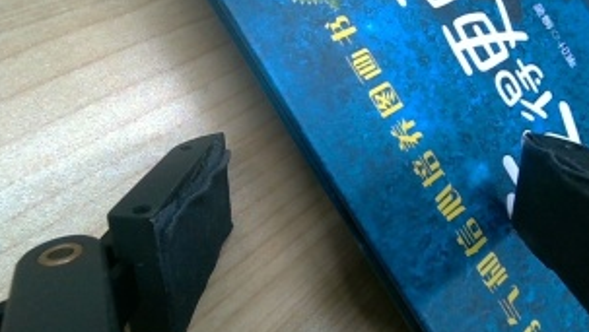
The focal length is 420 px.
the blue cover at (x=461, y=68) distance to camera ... 10 cm
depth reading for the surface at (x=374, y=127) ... 9 cm
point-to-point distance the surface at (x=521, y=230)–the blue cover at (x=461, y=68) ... 4 cm
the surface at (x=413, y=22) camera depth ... 10 cm
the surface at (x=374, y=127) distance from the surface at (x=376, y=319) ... 5 cm
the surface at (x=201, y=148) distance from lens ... 8 cm
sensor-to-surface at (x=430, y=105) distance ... 10 cm
